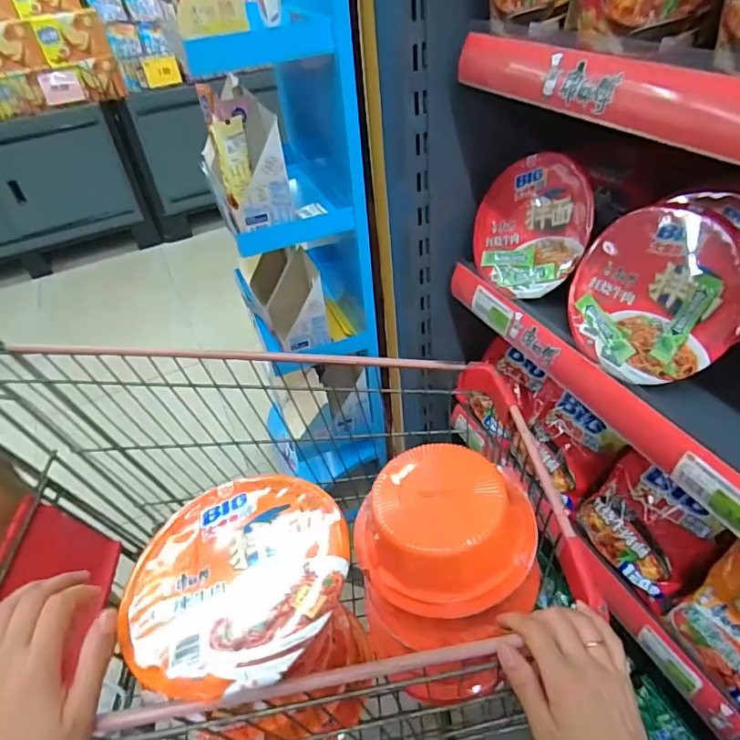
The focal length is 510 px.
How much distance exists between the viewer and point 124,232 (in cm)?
227.7

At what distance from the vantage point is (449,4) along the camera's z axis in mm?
564

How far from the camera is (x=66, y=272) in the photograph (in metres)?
2.183

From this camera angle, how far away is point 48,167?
1993 millimetres

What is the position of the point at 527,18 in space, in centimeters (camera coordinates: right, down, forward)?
(15.6, -35.0, 51.1)

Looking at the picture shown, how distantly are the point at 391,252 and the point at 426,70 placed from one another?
0.279 meters

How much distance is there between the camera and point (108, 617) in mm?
356

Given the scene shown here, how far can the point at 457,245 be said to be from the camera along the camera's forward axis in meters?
0.760

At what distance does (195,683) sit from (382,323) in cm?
68.5

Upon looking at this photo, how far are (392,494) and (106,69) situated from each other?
83.45 inches

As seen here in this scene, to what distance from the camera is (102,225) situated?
87.15 inches

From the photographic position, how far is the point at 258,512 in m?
0.455

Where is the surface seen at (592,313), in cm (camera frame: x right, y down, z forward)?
(25.3, -6.4, 58.2)

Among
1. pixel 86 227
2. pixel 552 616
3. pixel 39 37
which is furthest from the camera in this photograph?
pixel 86 227

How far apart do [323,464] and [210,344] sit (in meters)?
0.755

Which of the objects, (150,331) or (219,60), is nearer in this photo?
(219,60)

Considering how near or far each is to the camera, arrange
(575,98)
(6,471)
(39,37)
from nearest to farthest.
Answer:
(575,98) < (6,471) < (39,37)

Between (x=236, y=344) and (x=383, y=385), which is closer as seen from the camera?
(x=383, y=385)

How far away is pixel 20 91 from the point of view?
182.3 centimetres

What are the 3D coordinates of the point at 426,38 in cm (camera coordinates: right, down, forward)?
(6.4, -37.9, 58.7)

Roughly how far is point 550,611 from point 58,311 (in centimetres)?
219.3

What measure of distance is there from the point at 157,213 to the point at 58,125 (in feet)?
1.542
